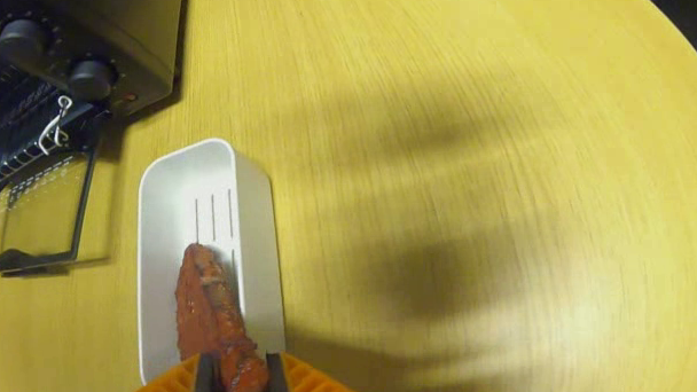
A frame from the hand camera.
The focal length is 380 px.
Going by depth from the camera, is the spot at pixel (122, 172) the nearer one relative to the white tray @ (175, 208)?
no
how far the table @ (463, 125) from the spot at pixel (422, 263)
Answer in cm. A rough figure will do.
9 cm
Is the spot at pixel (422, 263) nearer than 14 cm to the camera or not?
no
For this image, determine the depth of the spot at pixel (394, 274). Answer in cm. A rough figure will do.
18 cm
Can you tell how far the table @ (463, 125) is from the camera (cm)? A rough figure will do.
20 cm
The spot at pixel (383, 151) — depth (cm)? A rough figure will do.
21 cm
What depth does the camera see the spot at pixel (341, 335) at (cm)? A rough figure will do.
18 cm
